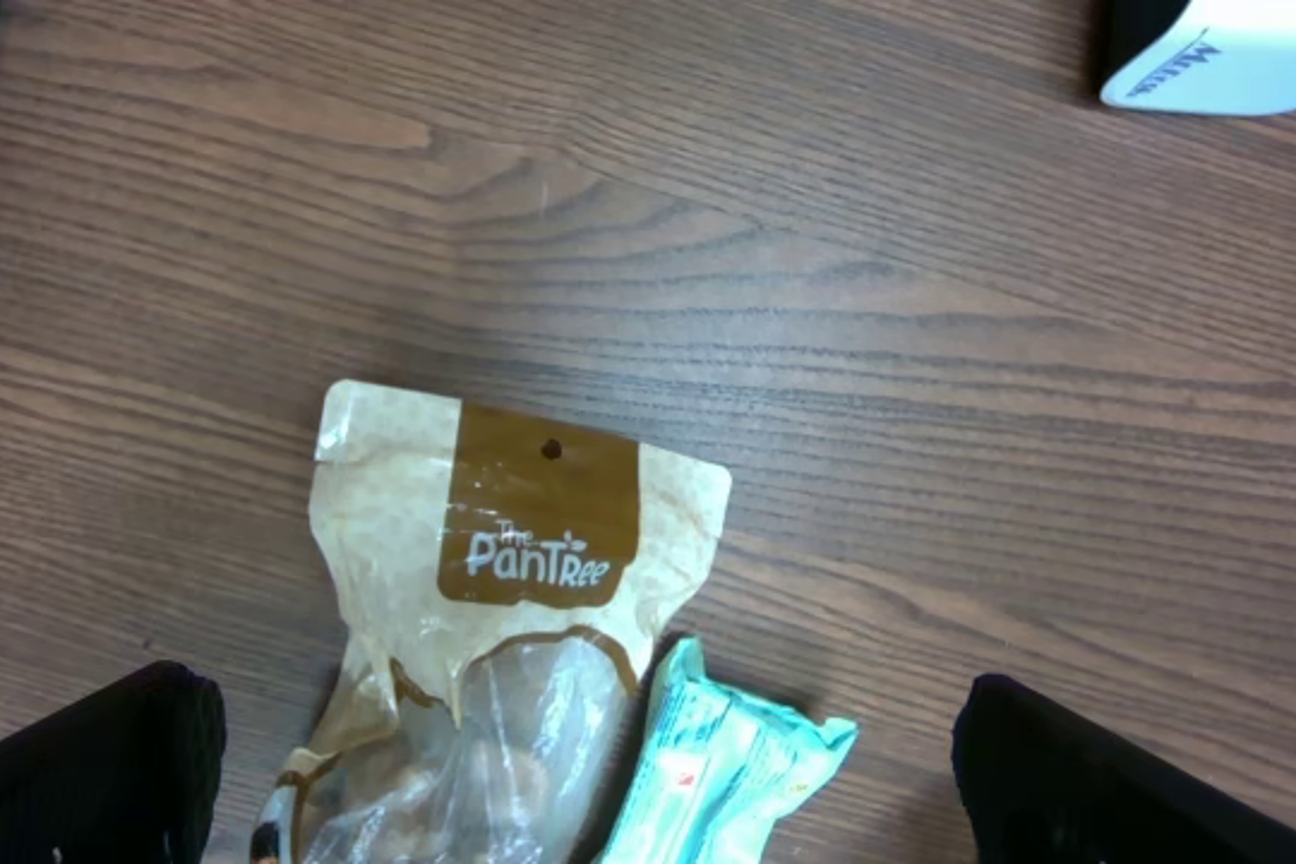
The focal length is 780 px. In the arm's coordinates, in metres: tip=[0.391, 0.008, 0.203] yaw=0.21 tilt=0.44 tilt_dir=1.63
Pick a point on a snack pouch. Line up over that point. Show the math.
Snack pouch: at (517, 529)
Spot straight below the gripper: (542, 529)
Offset right in the image ≈ -0.008 m
Offset up in the image ≈ 0.001 m
Image right, in the arm's axes = (cos(yaw), sin(yaw)) = (cos(0.21), sin(0.21)) = (0.978, 0.208)
Image up, in the arm's axes = (-sin(yaw), cos(yaw)) = (-0.208, 0.978)
Move = offset right × image right + offset up × image up = -0.008 × (0.978, 0.208) + 0.001 × (-0.208, 0.978) = (-0.008, -0.001) m
Target = tip + move = (0.391, 0.008) + (-0.008, -0.001) = (0.383, 0.007) m
Distance to move = √((-0.008)² + (-0.001)²) = 0.008 m
Already lined up (within 0.02 m)? 0.008 < 0.02, so yes
